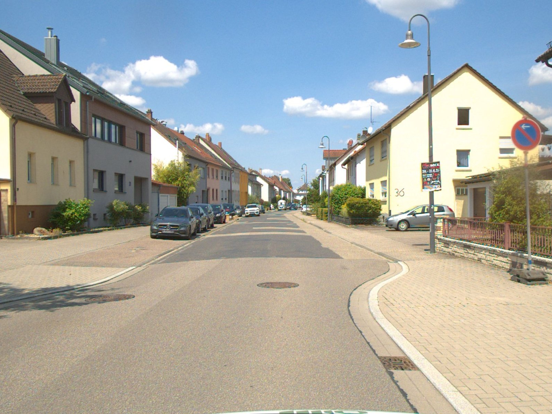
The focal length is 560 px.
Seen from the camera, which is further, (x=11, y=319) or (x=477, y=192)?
(x=477, y=192)

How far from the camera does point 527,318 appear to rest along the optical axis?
23.9ft

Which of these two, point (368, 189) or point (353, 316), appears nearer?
point (353, 316)

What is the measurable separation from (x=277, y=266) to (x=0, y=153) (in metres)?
16.5

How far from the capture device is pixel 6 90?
90.9 feet

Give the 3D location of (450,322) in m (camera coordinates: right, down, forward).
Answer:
(2.29, 1.44, 7.23)

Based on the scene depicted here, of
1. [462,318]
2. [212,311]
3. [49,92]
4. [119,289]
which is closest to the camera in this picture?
[462,318]

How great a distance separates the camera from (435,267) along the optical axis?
13.6m

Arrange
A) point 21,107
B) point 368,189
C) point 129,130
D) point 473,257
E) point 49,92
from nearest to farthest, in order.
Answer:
point 473,257 < point 21,107 < point 49,92 < point 129,130 < point 368,189

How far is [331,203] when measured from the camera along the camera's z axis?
4869cm

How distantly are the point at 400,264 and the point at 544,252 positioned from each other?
14.7 feet

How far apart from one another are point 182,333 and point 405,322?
290cm

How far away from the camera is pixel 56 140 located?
29676 millimetres

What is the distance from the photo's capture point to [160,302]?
9.13 metres

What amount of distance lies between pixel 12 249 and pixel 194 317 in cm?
1473

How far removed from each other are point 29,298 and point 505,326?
7919mm

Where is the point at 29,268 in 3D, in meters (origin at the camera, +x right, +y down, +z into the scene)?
(-6.30, 1.51, 14.48)

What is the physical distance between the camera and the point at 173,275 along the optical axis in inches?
513

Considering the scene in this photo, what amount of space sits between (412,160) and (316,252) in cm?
2132

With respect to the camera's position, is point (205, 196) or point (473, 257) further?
point (205, 196)

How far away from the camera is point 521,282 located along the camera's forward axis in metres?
10.5

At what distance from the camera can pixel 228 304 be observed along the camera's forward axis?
351 inches

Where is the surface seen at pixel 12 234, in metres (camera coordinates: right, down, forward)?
(-11.58, 1.17, 24.89)
